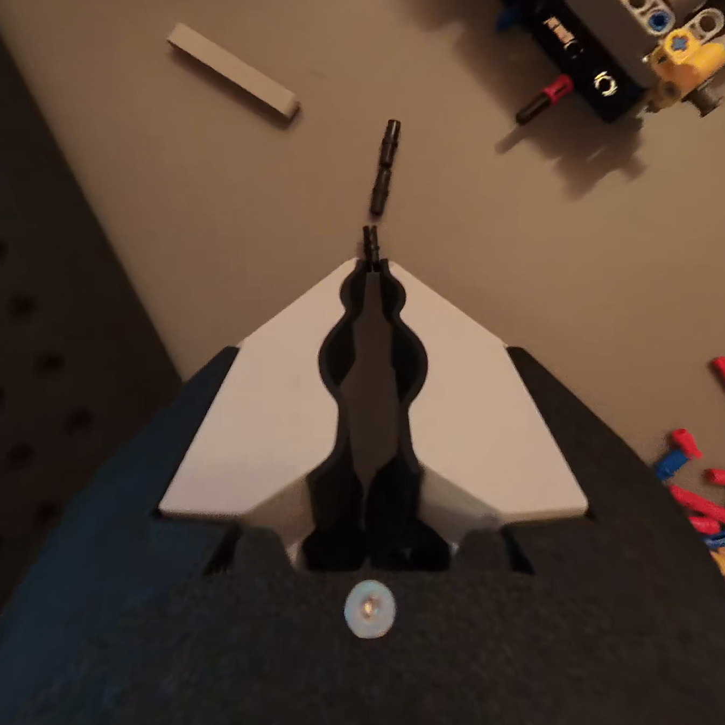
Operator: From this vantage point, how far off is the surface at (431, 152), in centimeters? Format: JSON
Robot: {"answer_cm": 14.8}
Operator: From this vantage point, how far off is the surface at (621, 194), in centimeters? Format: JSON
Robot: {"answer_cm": 14.2}
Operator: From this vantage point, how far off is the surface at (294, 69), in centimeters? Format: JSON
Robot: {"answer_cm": 15.0}
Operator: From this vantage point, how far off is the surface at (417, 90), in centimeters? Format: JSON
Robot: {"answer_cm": 14.6}
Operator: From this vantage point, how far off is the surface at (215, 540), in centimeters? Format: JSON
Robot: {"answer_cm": 6.5}
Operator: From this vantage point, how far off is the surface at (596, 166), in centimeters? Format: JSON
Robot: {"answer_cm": 14.2}
